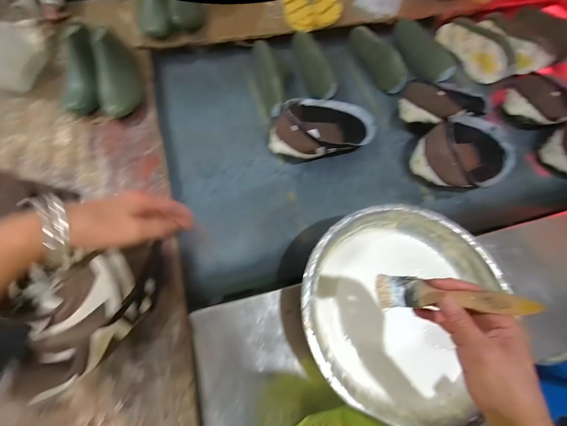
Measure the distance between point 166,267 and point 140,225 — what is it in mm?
245

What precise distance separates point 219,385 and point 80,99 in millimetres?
687

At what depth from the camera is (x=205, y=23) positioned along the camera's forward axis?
72.4 cm

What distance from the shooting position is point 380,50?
68.1cm

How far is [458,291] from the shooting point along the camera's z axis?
25.3 cm

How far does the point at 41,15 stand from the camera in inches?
26.42

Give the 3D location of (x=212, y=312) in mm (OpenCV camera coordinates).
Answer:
(-131, 185, 450)

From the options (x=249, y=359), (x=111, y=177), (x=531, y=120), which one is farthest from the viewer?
(x=531, y=120)

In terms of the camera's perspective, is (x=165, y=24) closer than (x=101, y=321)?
No

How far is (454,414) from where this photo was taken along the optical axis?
1.079 ft

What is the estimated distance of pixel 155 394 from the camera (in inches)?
15.15

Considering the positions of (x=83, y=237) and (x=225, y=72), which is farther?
(x=225, y=72)

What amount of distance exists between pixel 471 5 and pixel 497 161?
0.648 metres

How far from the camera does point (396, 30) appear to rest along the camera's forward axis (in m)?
0.815

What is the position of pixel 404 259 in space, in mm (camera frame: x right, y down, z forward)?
(233, 90, 466)

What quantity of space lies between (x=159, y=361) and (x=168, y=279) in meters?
0.133

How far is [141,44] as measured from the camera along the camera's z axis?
0.684 metres

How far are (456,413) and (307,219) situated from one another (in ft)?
1.256

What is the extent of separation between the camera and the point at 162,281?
17.93 inches

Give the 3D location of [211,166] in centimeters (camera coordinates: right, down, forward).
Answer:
(-17.8, -11.4, 60.3)

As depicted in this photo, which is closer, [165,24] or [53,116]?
[53,116]

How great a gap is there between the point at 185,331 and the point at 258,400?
16.8 cm

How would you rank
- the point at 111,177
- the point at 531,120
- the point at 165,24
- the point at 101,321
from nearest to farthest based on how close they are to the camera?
the point at 101,321 < the point at 111,177 < the point at 531,120 < the point at 165,24
